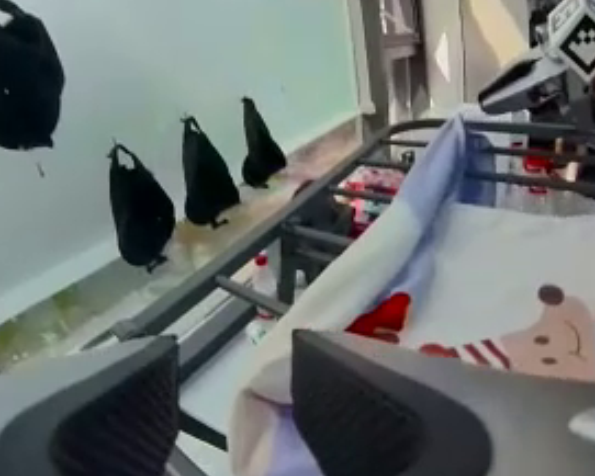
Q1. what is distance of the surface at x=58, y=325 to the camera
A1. 56.0 centimetres

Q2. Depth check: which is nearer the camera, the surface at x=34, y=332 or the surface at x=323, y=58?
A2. The surface at x=34, y=332

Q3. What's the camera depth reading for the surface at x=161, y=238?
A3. 68.1 centimetres

